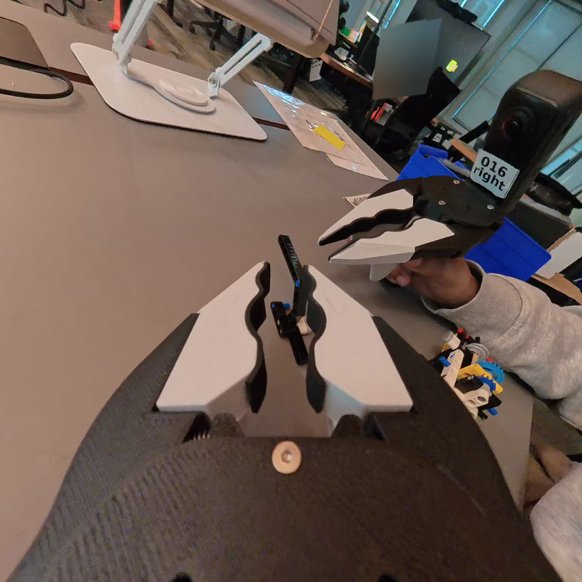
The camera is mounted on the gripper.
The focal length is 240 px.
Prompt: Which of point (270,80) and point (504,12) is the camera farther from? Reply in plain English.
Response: Seen from the camera, of point (270,80) and point (504,12) the further one is point (504,12).

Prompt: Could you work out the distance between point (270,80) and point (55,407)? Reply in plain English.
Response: The direct distance between point (270,80) and point (55,407) works out to 171.8 in.

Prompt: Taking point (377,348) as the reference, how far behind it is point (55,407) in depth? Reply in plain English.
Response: The depth gap between point (377,348) and the farther point (55,407) is 1.4 in.

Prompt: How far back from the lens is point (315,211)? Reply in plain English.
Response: Along the camera's viewing axis, point (315,211) is 13.4 in out.

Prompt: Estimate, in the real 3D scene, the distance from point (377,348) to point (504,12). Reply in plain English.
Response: Point (504,12) lies at a distance from point (377,348) of about 312.5 in.

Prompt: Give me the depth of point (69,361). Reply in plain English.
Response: The depth of point (69,361) is 5.0 in.

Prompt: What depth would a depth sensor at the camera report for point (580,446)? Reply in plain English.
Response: Looking through the camera, point (580,446) is about 58.8 in away.

